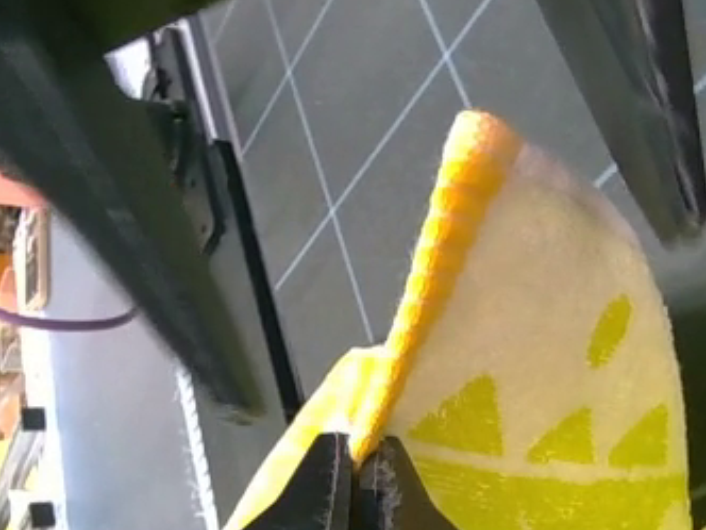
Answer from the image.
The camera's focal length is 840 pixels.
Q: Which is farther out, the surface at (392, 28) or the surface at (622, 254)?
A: surface at (392, 28)
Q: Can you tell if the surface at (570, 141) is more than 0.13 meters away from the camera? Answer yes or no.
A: Yes
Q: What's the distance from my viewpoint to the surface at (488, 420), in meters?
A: 0.139
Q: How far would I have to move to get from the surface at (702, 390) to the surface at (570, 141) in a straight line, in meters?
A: 0.104
